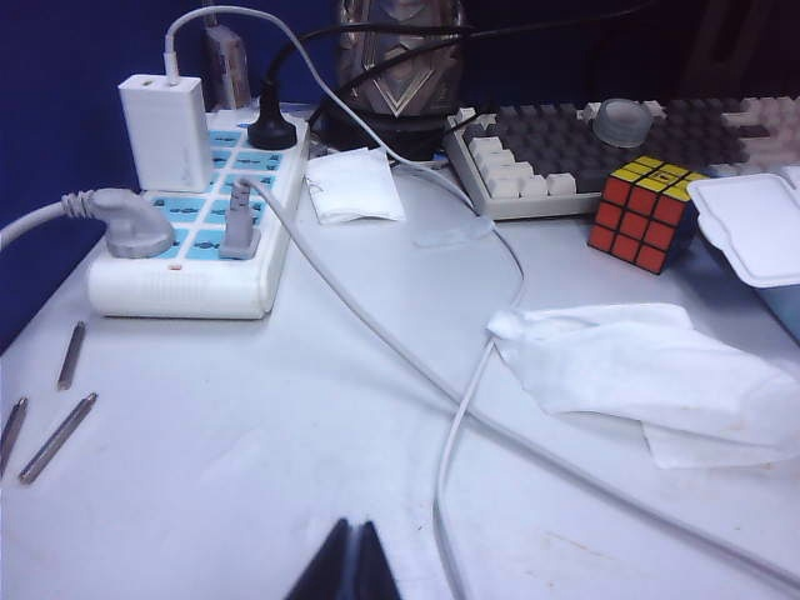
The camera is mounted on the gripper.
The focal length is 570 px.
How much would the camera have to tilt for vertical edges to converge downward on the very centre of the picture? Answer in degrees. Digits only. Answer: 53
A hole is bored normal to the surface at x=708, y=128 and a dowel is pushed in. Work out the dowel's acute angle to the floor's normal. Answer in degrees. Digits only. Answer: 11
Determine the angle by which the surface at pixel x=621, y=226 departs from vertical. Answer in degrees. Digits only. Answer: 3
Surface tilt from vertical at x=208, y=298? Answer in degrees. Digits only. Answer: 14
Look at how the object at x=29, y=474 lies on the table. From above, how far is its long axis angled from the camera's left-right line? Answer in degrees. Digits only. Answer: 82
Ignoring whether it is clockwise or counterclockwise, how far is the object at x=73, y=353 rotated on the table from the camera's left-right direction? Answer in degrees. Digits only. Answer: 76
